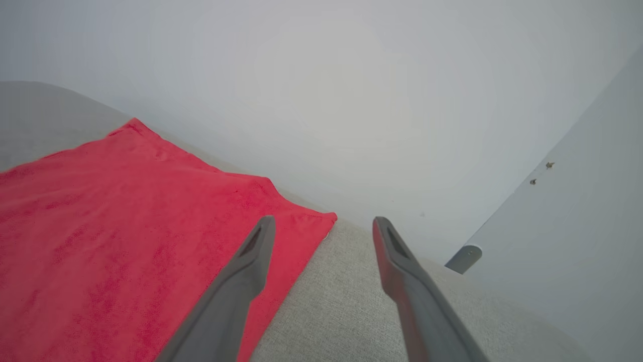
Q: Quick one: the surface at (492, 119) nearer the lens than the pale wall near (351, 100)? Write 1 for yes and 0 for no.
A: 1
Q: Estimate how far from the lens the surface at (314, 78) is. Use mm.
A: 423 mm
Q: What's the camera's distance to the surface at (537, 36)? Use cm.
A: 29.5 cm
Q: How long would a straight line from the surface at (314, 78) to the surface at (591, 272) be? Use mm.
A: 660 mm
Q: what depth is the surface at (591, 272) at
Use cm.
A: 47.1 cm
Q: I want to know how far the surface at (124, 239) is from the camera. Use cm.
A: 23.2 cm
